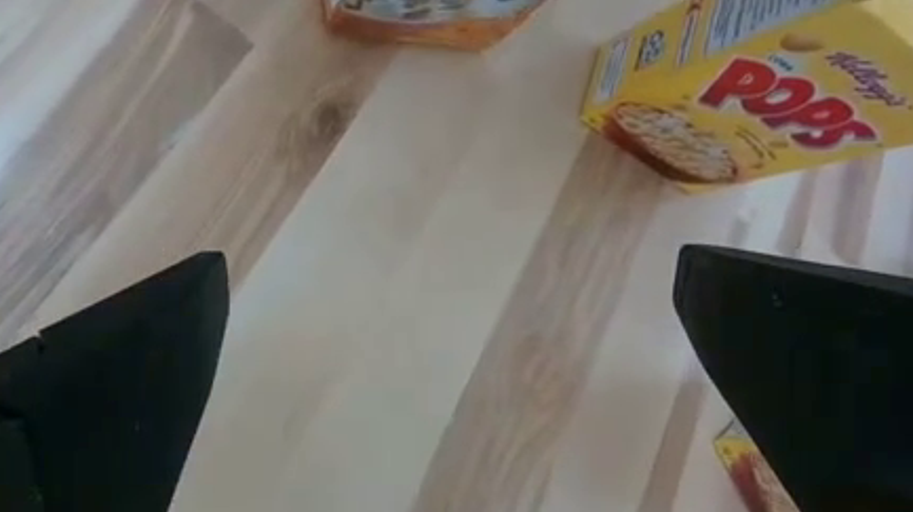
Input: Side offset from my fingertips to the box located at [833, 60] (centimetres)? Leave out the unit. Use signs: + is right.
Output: 13.0
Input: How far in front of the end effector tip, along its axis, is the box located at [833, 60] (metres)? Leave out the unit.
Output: 0.115
